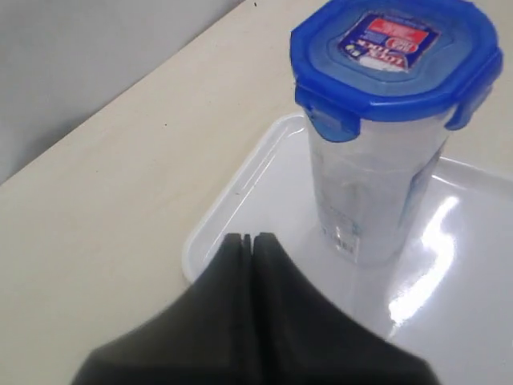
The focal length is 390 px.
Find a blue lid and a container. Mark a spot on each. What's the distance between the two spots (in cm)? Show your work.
Blue lid: at (380, 60), depth ~ 17.4 cm
Container: at (383, 143), depth ~ 17.9 cm
Offset across the image ~ 3.6 cm
Depth offset = 17.9 - 17.4 = 0.5 cm
Total distance = sqrt(offset across the image**2 + depth offset**2) = sqrt(3.6**2 + 0.5**2) = 3.6 cm
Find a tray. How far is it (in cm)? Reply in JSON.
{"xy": [438, 301], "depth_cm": 27.5}
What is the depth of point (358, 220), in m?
0.243
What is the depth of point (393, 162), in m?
0.189
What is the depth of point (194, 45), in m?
0.502
